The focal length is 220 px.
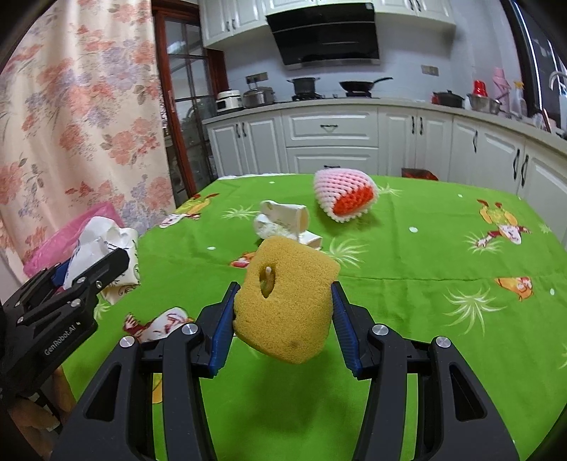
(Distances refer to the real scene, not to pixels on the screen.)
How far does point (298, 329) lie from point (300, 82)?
1938 millimetres

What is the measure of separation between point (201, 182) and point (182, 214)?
193.7cm

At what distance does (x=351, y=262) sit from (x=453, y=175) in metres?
1.555

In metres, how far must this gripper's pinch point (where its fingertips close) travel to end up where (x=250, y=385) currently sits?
0.079

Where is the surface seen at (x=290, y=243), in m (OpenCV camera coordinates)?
(0.003, 0.005, 0.126)

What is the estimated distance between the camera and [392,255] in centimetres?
22.1

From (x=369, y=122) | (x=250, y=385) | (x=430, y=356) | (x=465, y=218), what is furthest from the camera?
(x=369, y=122)

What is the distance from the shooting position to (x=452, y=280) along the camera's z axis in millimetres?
173

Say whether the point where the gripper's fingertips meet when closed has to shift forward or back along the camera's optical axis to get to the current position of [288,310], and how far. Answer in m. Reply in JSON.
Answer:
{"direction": "back", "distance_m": 0.024}

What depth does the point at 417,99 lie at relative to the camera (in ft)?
4.757

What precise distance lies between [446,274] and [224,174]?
2089mm

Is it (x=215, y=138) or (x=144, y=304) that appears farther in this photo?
(x=215, y=138)

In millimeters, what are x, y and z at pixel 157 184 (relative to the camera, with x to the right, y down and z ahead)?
(-447, -175, 663)

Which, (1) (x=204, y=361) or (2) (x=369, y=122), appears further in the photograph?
(2) (x=369, y=122)

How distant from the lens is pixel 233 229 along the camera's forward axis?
31.8 cm

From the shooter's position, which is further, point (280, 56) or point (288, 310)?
point (280, 56)

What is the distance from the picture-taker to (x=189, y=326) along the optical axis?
7.5cm

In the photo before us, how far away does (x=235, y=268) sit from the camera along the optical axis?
24.4cm

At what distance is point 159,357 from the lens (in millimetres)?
61

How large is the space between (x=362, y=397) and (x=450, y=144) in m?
1.732

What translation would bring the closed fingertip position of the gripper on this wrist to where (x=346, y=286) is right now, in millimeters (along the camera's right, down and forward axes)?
(57, 13, 69)

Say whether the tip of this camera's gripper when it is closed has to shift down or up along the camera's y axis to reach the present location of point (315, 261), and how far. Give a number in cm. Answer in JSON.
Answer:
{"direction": "up", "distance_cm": 2.2}

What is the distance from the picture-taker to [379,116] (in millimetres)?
1278

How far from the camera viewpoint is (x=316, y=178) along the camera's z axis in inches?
12.59

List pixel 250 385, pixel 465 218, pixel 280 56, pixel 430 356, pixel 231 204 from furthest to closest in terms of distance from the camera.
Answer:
1. pixel 280 56
2. pixel 231 204
3. pixel 465 218
4. pixel 250 385
5. pixel 430 356

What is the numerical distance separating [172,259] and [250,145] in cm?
169.1

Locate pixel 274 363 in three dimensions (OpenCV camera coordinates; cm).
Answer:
(-0.7, 9.8, 14.6)
